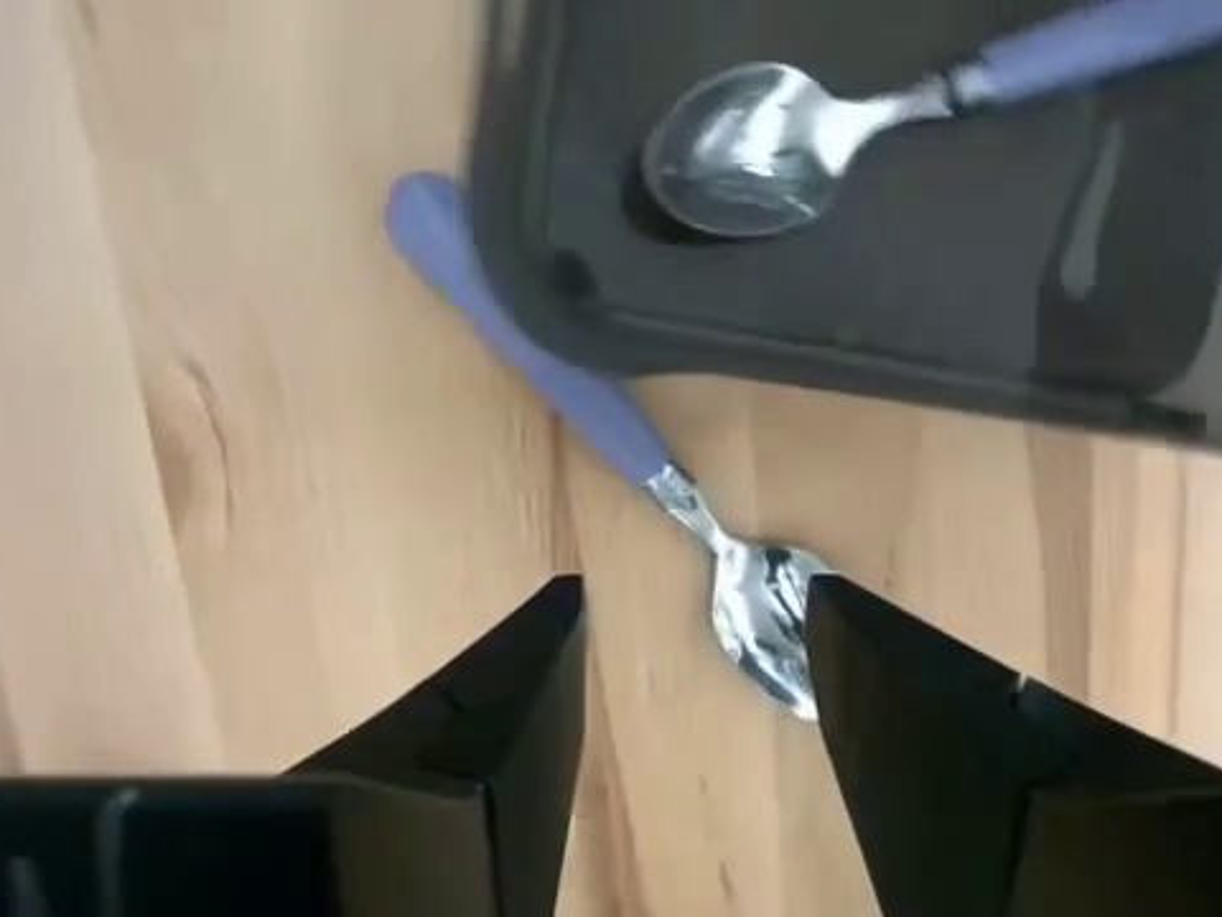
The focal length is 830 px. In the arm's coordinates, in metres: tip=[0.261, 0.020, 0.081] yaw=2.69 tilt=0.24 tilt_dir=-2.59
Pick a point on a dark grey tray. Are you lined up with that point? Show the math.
Dark grey tray: at (892, 281)
Where the gripper would land: (629, 481)
Gap right in the image ≈ 0.065 m
Gap up in the image ≈ 0.047 m
Image right, in the arm's axes = (cos(yaw), sin(yaw)) = (cos(2.69), sin(2.69)) = (-0.900, 0.436)
Image up, in the arm's axes = (-sin(yaw), cos(yaw)) = (-0.436, -0.900)
Move = gap right * image right + gap up * image up = 0.065 * (-0.900, 0.436) + 0.047 * (-0.436, -0.900) = (-0.079, -0.014) m
Target = tip + move = (0.261, 0.020) + (-0.079, -0.014) = (0.182, 0.006) m
Length of the move = sqrt((-0.079)^2 + (-0.014)^2) = 0.080 m
Lined up (within 0.02 m)? 0.080 >= 0.02, so no
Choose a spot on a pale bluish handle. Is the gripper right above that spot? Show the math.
Pale bluish handle: at (584, 419)
Where the gripper would land: (629, 481)
Gap right in the image ≈ -0.011 m
Gap up in the image ≈ 0.015 m
Image right, in the arm's axes = (cos(yaw), sin(yaw)) = (cos(2.69), sin(2.69)) = (-0.900, 0.436)
Image up, in the arm's axes = (-sin(yaw), cos(yaw)) = (-0.436, -0.900)
Move = gap right * image right + gap up * image up = -0.011 * (-0.900, 0.436) + 0.015 * (-0.436, -0.900) = (0.003, -0.018) m
Target = tip + move = (0.261, 0.020) + (0.003, -0.018) = (0.264, 0.002) m
Length of the move = sqrt(0.003^2 + (-0.018)^2) = 0.018 m
Lined up (within 0.02 m)? 0.018 < 0.02, so yes
